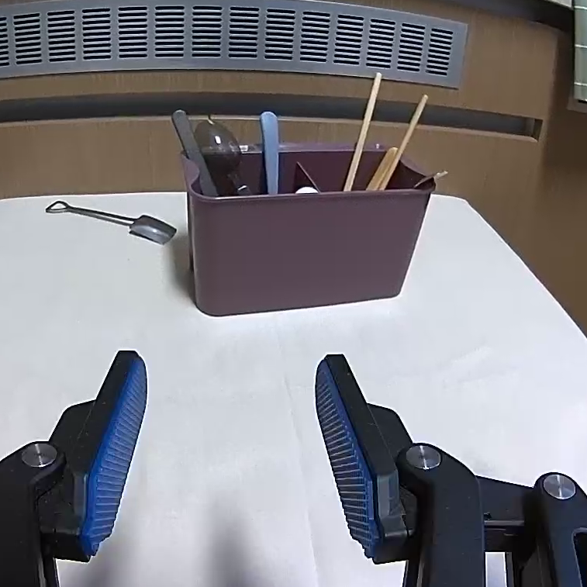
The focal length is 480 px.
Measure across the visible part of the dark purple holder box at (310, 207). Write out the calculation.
Real span ≈ 13.3 cm
Endpoints: (304, 145), (320, 305)
Apparent span = sqrt((320 - 304)^2 + (305 - 145)^2) = 161 px
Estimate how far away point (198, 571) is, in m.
0.198
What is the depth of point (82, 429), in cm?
8.6
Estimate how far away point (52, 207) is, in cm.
50.7
